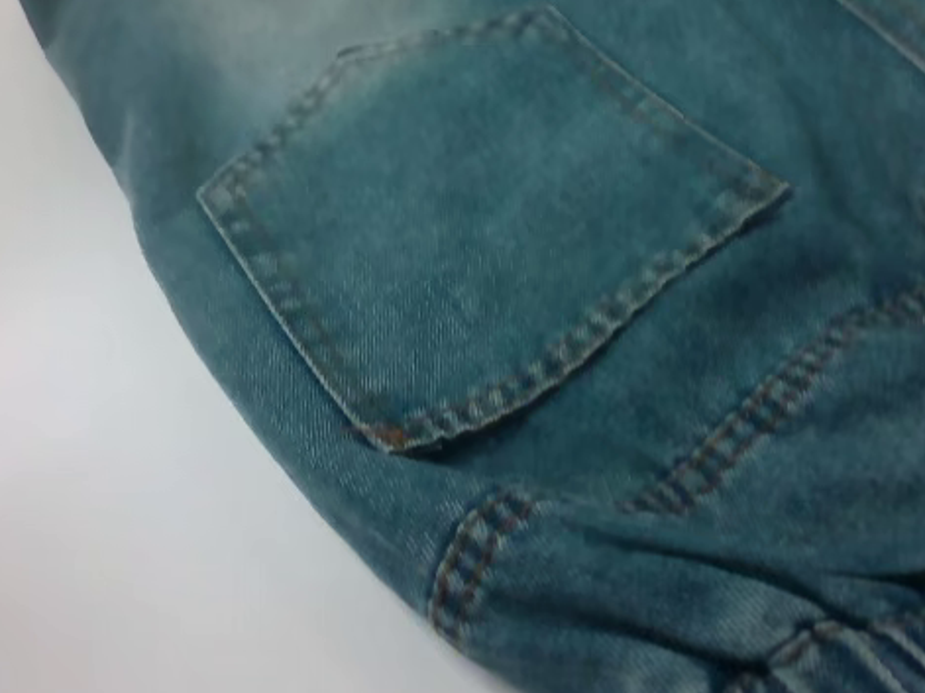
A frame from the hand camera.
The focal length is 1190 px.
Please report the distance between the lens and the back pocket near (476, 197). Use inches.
That's 12.6 in.

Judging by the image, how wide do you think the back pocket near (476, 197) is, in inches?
About 4.7 in, judging by the image.

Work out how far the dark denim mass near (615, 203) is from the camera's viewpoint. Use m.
Its depth is about 0.305 m.

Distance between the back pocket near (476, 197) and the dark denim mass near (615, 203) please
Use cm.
My estimate is 3.9 cm.

